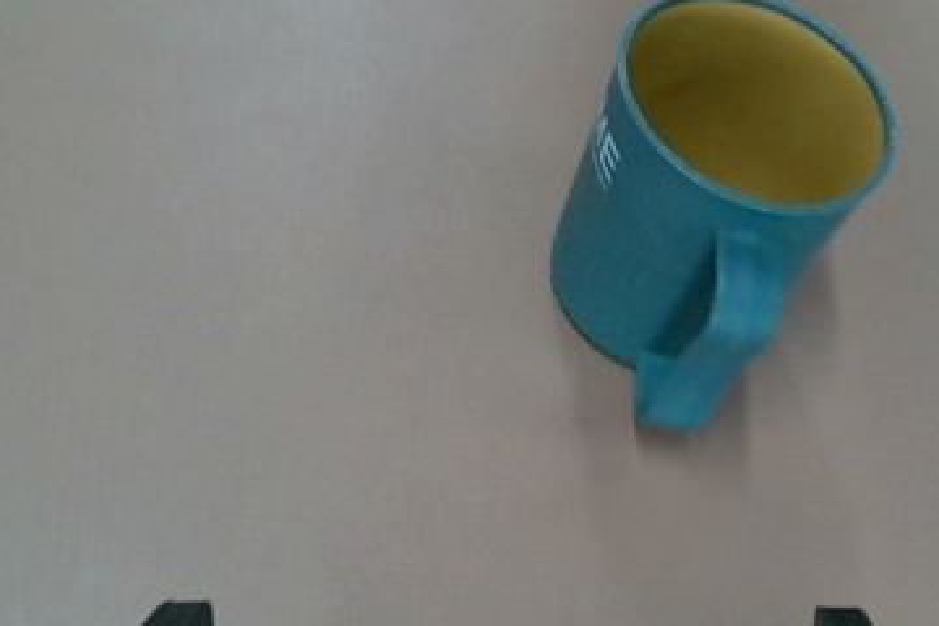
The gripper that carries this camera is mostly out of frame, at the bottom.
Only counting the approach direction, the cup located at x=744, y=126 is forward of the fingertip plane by 0.161m.
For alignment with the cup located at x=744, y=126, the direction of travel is right.
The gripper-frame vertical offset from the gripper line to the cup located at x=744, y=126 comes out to 0.084m up.
